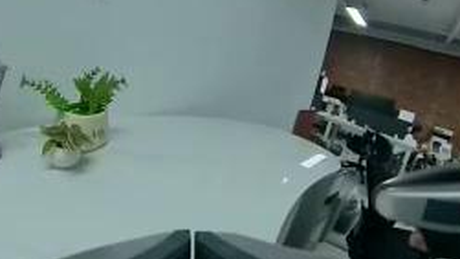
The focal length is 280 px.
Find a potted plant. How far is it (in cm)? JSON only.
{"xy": [65, 142], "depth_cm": 44.8}
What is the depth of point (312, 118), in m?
2.23
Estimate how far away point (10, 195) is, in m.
0.36
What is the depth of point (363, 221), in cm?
147.2
